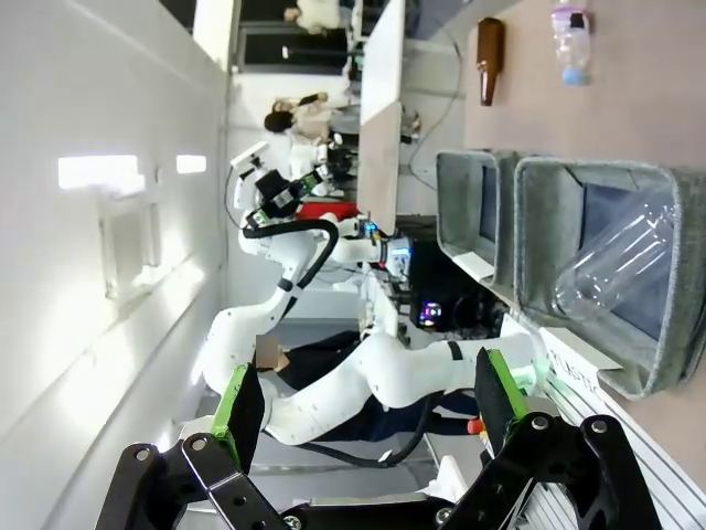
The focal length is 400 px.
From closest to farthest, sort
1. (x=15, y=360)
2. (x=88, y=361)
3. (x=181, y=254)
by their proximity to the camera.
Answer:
(x=15, y=360) < (x=88, y=361) < (x=181, y=254)

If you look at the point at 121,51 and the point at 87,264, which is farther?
the point at 121,51

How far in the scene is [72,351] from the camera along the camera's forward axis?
1.93m

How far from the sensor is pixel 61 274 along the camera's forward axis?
74.14 inches

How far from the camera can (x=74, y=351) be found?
1953 millimetres

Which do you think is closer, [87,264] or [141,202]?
[87,264]

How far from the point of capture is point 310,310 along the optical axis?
18.298ft

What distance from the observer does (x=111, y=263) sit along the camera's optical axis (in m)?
2.50

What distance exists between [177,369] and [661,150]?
13.286 ft

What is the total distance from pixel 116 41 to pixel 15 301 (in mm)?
2063

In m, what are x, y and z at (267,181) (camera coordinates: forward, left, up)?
(0.736, 0.161, 0.175)

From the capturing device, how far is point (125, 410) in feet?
8.10

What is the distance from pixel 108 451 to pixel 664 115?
9.722 ft

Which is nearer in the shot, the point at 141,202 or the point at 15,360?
the point at 15,360

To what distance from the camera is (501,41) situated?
69.2cm

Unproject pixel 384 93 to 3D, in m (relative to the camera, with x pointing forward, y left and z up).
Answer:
(1.939, -0.163, 0.937)

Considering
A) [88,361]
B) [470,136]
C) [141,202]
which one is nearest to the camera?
[470,136]

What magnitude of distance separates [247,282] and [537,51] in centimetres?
566.5

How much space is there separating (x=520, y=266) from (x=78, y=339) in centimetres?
243.5

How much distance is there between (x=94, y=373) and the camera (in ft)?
6.99

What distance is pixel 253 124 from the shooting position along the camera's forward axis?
545.1 centimetres

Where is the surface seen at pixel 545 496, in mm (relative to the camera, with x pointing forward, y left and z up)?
(737, -434, -500)

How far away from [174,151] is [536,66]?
12.694 feet
